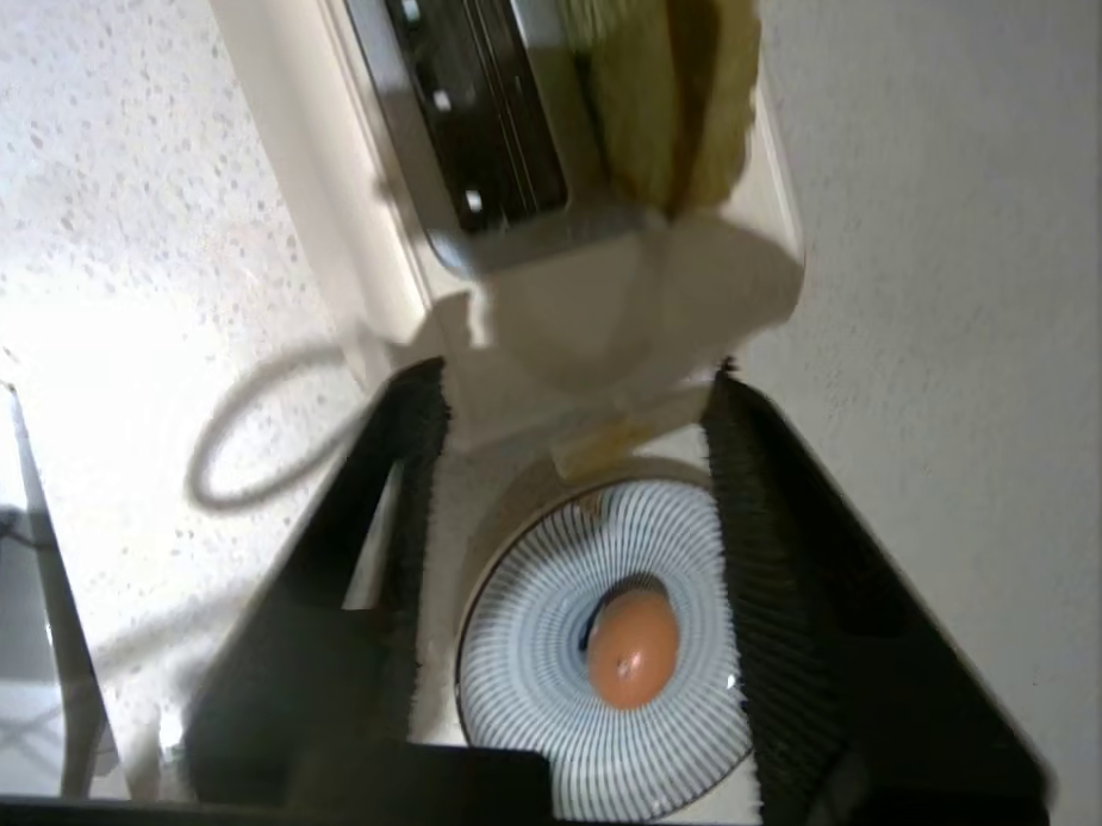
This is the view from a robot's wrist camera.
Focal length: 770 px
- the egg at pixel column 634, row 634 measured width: 4.5 centimetres
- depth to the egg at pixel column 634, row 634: 37.5 centimetres
